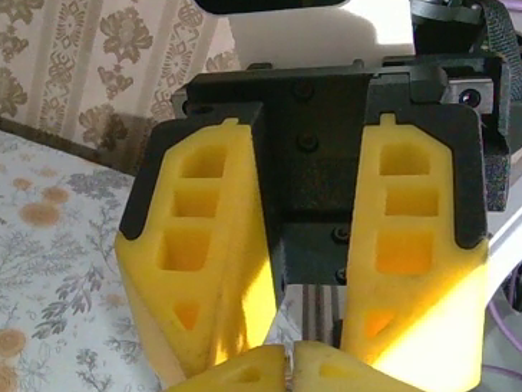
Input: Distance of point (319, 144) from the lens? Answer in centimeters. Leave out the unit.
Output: 15.5
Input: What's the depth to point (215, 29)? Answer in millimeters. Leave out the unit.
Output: 688
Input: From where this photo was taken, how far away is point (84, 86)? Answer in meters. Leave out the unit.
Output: 0.742
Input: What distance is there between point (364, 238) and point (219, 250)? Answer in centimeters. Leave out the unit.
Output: 2.8
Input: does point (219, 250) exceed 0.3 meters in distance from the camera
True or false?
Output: false
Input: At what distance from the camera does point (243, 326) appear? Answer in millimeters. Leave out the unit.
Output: 120
